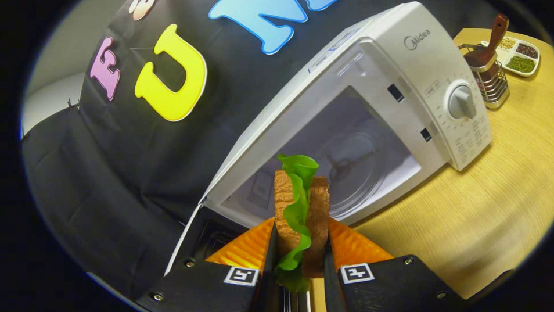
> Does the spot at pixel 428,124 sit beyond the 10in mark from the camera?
no
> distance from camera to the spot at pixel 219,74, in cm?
48.6cm
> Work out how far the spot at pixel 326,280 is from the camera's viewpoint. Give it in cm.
7.0cm
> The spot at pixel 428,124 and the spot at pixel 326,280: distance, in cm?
20.2cm
